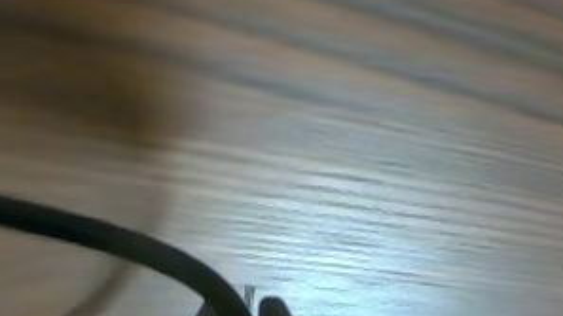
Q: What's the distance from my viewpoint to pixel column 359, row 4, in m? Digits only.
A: 0.112
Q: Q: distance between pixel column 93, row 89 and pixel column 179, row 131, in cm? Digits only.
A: 1.7
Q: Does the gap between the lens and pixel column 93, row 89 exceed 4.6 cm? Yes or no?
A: Yes.
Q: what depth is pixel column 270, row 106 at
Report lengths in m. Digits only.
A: 0.115
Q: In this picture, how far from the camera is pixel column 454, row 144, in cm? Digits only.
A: 13.2
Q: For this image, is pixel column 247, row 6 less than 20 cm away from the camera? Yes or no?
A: Yes.
